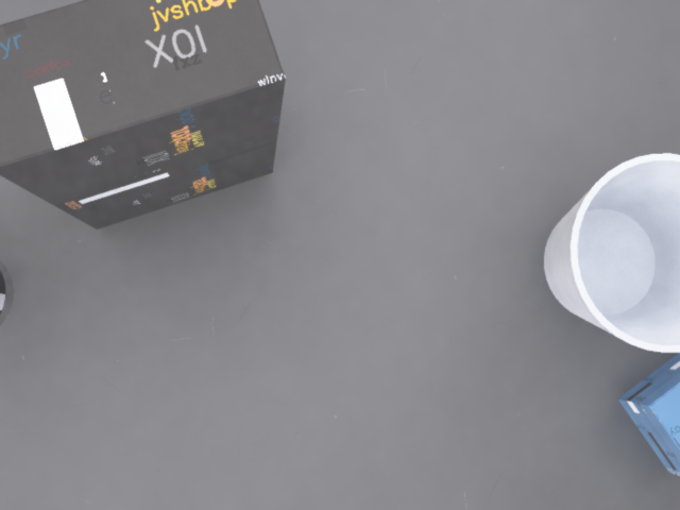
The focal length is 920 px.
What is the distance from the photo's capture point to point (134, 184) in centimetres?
38.2

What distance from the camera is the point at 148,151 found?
1.077 ft

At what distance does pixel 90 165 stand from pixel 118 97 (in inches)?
1.70

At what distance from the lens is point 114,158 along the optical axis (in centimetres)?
32.2

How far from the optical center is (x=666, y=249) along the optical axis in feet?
1.58

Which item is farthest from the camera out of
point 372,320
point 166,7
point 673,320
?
point 372,320

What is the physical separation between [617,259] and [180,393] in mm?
242

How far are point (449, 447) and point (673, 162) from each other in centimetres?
18.3

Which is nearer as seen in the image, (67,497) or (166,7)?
(166,7)

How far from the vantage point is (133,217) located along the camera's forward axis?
0.47 metres

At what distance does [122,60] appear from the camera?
28.5cm

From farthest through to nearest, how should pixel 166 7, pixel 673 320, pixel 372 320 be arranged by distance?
pixel 372 320 → pixel 673 320 → pixel 166 7

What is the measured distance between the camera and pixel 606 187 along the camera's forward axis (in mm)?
442

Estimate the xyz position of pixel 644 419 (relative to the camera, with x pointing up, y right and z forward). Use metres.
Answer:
(-0.084, 0.156, 0.471)

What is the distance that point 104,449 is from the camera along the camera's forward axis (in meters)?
0.46

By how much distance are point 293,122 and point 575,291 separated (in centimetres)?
17.1

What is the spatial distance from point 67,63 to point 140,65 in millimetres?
22

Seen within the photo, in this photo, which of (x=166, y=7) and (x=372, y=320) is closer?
(x=166, y=7)

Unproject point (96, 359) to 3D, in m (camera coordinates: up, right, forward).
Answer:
(-0.053, -0.124, 0.467)

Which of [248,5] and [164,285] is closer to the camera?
[248,5]

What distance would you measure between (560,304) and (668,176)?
9.2cm

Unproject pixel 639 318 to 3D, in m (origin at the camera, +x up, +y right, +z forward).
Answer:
(-0.033, 0.154, 0.472)

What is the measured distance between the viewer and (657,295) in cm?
48.2
